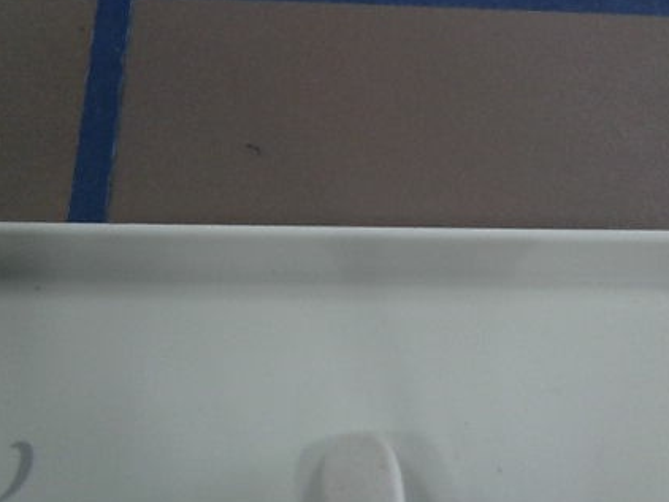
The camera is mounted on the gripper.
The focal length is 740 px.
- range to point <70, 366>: 178 millimeters
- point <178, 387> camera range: 177 millimeters
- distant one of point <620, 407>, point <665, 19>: point <665, 19>
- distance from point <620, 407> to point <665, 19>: 114 millimeters
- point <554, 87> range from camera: 203 millimeters
